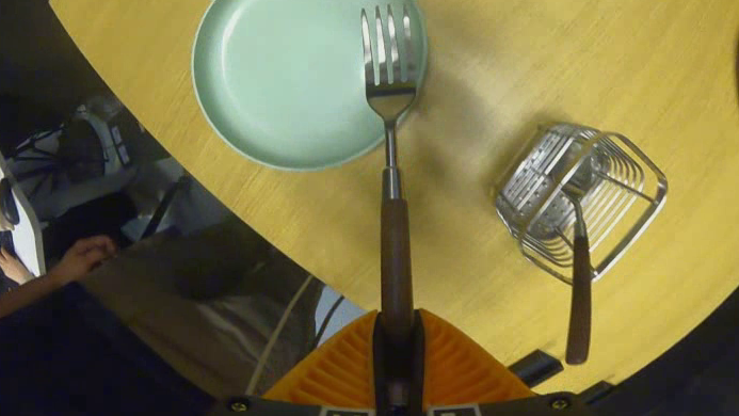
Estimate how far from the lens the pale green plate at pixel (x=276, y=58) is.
About 26.7 cm.
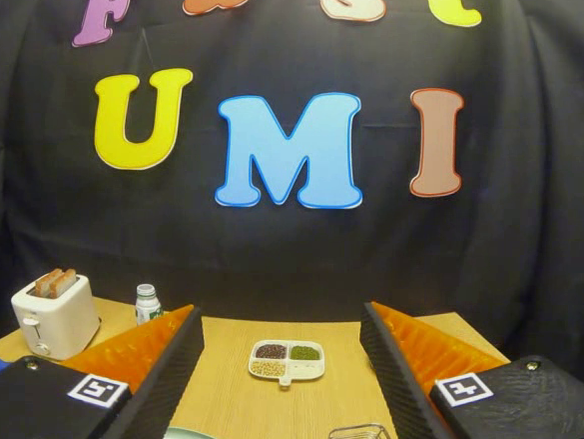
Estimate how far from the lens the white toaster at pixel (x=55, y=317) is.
About 46.6 cm.
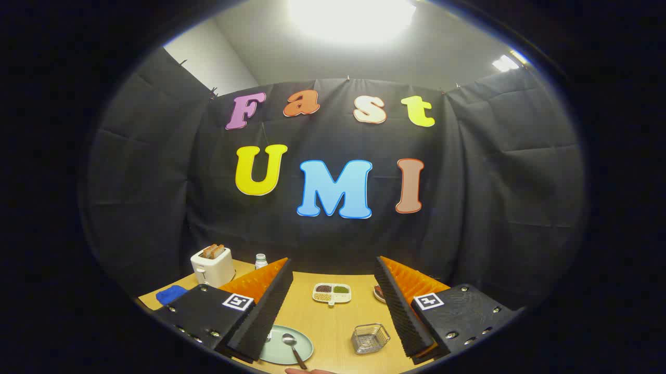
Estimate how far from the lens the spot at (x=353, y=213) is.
About 75.6 cm.
